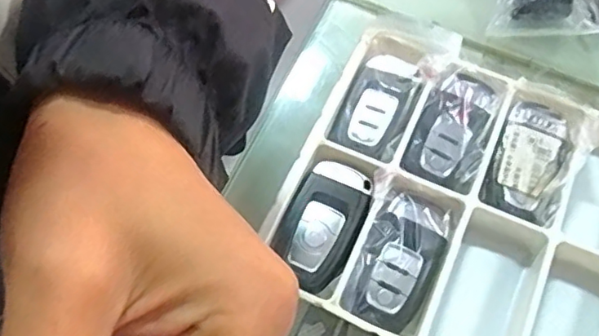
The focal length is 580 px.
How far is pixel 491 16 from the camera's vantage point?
392 millimetres

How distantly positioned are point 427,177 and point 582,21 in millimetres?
158

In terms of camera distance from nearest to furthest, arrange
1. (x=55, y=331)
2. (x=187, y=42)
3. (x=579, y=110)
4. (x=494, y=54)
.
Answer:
(x=55, y=331)
(x=187, y=42)
(x=579, y=110)
(x=494, y=54)

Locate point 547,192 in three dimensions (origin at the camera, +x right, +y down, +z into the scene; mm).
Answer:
(138, 14, 321)

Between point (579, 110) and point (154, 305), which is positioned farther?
point (579, 110)

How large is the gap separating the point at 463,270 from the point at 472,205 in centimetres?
3.8

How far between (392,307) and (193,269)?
0.193 meters

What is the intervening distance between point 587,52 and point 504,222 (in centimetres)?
15.0

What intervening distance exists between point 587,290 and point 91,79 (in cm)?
28.3

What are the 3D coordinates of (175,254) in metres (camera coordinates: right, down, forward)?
(-0.026, 0.019, 0.124)

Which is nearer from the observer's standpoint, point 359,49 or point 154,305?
point 154,305

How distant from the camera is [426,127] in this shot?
0.337 m

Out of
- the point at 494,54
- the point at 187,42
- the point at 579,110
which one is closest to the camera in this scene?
the point at 187,42

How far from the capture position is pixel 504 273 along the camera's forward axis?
1.046 ft

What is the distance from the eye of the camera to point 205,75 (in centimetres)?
17.7

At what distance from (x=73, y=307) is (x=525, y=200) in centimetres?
27.0

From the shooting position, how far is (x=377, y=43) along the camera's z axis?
368 mm

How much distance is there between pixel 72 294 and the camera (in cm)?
11.4

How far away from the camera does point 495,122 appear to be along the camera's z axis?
0.341 metres

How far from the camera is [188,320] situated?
0.400 ft

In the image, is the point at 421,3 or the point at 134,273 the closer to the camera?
the point at 134,273

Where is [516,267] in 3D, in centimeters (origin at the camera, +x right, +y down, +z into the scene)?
(12.0, 5.5, 31.9)

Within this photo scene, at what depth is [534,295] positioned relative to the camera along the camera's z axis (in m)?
0.308
